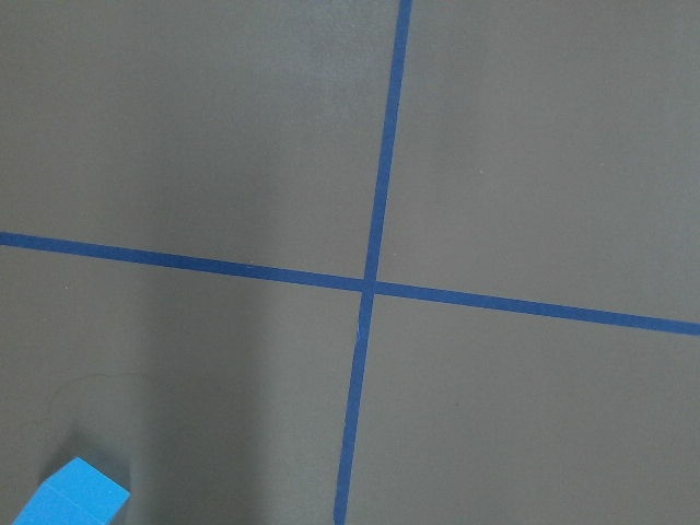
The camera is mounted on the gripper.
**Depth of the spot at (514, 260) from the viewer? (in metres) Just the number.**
0.404

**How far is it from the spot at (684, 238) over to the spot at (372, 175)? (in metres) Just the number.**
0.258

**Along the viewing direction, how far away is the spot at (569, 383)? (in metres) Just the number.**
0.403

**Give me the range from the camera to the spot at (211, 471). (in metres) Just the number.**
0.391

